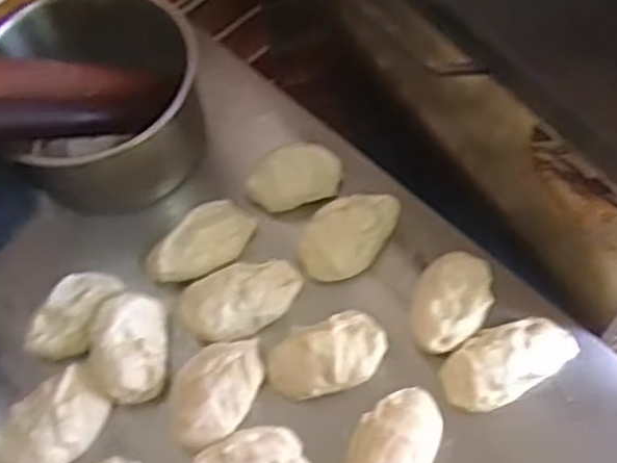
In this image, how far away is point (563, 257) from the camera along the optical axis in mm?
642

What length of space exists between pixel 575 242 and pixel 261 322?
0.266 m

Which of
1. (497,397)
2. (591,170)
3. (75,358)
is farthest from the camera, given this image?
(75,358)

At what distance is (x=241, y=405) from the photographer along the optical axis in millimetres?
614

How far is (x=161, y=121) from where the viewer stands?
0.698 meters

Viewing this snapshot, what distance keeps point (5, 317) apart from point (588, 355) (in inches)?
19.97

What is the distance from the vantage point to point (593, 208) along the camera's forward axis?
0.549m

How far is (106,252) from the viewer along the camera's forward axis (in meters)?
0.784

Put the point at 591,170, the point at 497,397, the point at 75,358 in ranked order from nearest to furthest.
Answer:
1. the point at 591,170
2. the point at 497,397
3. the point at 75,358

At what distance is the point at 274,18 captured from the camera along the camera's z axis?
0.874 m

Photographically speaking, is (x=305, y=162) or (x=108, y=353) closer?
(x=108, y=353)

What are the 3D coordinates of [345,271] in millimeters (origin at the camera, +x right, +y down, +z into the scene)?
(32, 34, 664)

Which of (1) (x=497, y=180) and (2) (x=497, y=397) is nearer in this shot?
(2) (x=497, y=397)

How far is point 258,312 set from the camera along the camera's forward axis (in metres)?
0.654

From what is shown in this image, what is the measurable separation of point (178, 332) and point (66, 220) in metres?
0.178

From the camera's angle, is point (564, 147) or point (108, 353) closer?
point (564, 147)

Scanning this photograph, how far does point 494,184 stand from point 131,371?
13.81 inches

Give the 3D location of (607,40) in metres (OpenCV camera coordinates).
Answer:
(0.264, -0.169, 0.681)

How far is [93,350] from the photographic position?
25.33 inches

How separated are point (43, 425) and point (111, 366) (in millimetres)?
68

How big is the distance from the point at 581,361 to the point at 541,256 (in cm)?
10.0

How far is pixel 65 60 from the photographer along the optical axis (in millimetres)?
729

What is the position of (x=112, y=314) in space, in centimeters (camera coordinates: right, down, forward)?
(-16.1, 6.9, 64.5)
